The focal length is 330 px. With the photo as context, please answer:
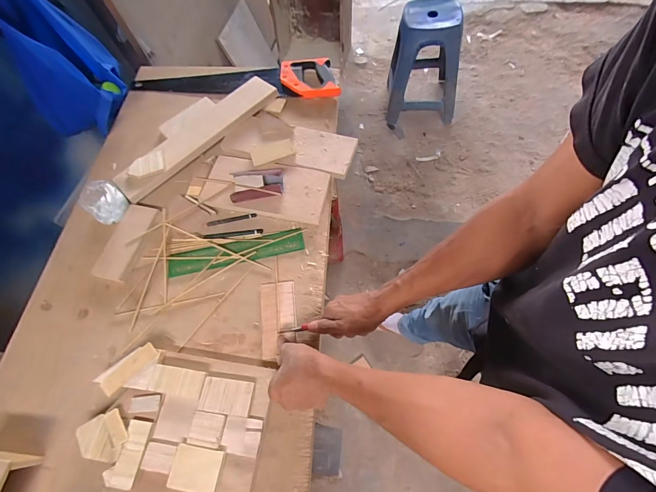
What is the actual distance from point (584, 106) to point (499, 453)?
288 millimetres

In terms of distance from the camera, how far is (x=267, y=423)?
0.496 m

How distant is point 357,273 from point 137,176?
3.156 ft

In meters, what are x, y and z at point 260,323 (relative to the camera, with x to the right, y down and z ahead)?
(-0.114, 0.131, 0.559)

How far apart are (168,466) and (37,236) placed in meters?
0.771

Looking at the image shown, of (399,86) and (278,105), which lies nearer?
(278,105)

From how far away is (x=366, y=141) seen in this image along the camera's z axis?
5.758 feet

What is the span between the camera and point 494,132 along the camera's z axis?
67.84 inches

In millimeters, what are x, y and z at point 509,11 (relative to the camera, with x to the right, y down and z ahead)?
(1160, -1499, 2105)

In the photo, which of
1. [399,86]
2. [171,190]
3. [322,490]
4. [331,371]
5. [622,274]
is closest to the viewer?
[622,274]

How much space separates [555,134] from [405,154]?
0.763 m

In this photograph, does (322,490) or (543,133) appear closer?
(322,490)

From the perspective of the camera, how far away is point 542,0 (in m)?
2.114

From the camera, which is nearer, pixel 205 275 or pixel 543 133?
pixel 205 275

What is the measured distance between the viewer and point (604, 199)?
237 mm

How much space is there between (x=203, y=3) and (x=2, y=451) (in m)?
1.552

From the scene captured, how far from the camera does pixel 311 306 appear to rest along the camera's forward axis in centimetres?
56.9

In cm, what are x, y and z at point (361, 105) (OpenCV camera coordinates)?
(18.8, -79.0, 184.6)

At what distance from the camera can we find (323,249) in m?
0.616

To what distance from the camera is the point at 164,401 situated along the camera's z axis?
19.01 inches

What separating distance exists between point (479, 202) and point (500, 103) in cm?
66.4

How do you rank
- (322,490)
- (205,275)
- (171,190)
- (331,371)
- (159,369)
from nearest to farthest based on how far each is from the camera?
(331,371)
(159,369)
(205,275)
(171,190)
(322,490)

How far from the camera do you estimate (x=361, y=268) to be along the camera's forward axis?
1.441 meters
